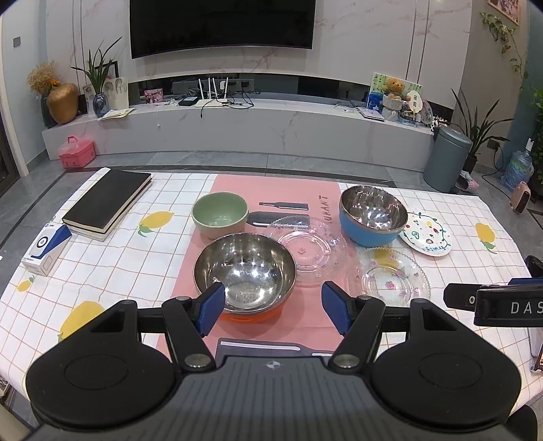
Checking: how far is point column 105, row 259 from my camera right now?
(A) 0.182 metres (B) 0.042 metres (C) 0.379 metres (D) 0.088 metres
(C)

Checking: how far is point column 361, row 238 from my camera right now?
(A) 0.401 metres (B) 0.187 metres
(A)

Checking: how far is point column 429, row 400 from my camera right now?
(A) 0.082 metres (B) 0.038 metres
(B)

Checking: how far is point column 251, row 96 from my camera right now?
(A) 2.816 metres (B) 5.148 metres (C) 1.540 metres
(C)

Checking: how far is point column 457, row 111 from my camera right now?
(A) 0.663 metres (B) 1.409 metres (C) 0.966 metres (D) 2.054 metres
(B)

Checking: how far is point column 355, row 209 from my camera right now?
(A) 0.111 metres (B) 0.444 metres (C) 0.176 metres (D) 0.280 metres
(B)

